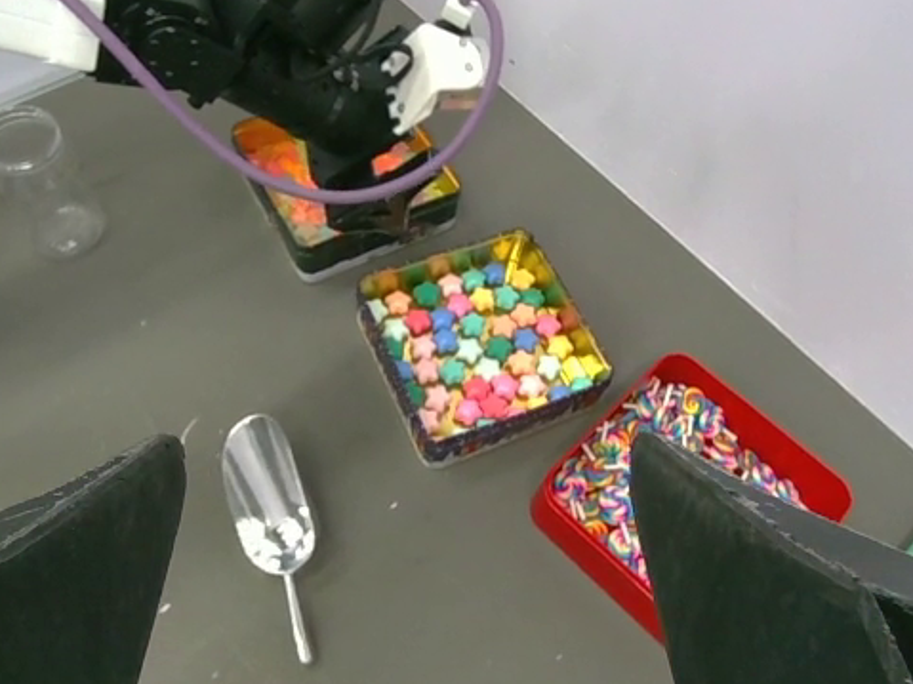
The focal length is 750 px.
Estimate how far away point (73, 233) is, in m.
0.671
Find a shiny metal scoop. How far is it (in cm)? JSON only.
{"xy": [275, 524], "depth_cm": 54.6}
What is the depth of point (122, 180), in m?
0.743
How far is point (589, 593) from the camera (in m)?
0.579
